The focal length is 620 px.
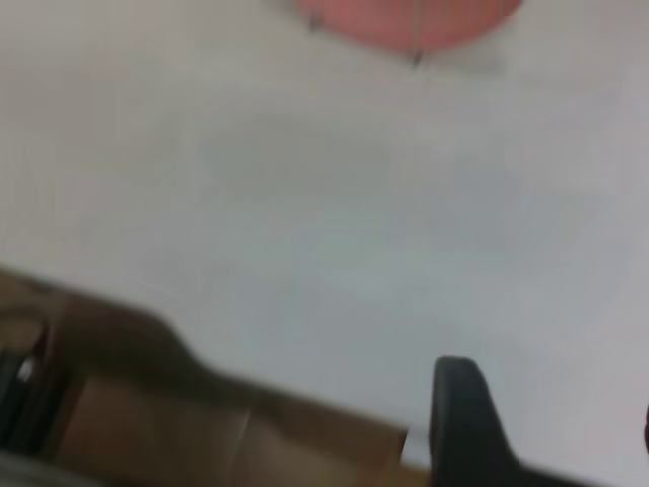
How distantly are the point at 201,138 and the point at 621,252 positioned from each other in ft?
1.005

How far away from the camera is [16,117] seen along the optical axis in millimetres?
454

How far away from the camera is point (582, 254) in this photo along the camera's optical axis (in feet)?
1.407

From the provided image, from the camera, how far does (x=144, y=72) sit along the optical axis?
1.528 feet

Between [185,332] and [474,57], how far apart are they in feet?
0.968

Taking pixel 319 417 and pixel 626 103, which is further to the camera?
pixel 626 103

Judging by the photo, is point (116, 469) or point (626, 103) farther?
point (626, 103)

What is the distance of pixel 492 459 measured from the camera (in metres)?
0.088

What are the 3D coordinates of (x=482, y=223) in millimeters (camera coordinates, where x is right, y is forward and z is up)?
(115, 434, 18)

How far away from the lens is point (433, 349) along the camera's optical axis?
408 mm

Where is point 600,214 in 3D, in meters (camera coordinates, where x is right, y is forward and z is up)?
(0.198, 0.438, 0.024)

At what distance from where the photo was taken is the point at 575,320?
416mm

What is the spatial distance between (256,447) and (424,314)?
5.49 inches

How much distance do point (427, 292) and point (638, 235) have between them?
0.505 feet

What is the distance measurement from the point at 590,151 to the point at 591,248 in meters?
0.073

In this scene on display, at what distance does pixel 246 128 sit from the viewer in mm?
454

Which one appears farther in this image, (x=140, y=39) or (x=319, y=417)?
(x=140, y=39)

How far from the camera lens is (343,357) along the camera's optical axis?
0.406 m

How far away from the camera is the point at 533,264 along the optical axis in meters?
0.426

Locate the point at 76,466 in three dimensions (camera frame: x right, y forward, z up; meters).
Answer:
(-0.150, 0.386, -0.135)

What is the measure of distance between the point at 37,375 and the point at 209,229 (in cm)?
14.4
